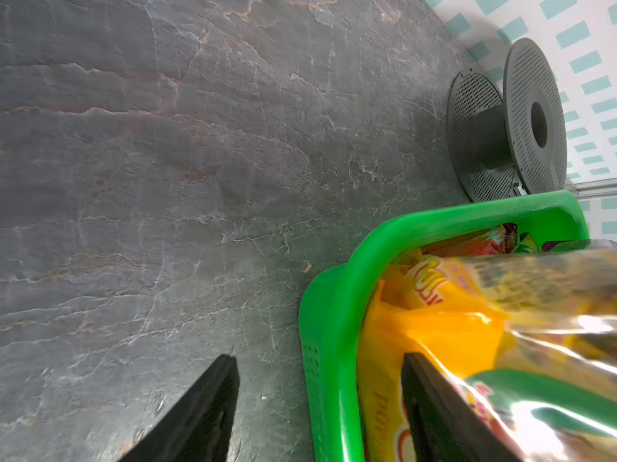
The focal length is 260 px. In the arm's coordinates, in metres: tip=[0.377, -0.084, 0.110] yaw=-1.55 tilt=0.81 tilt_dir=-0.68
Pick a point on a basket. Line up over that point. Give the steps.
Basket: at (337, 432)
Where the gripper would land: (236, 319)
Offset right in the picture ≈ 0.015 m
Offset up in the picture ≈ -0.028 m
Picture right, in the arm's axes = (cos(yaw), sin(yaw)) = (cos(-1.55), sin(-1.55)) = (0.021, -1.000)
Picture up, in the arm's axes = (-sin(yaw), cos(yaw)) = (1.000, 0.021)
Move = offset right × picture right + offset up × picture up = 0.015 × (0.021, -1.000) + (-0.028) × (1.000, 0.021) = (-0.028, -0.016) m
New position = tip + move = (0.377, -0.084) + (-0.028, -0.016) = (0.349, -0.100) m
Distance to move = √((-0.028)² + (-0.016)²) = 0.032 m
Already lined up (within 0.02 m)? 0.032 ≥ 0.02, so no
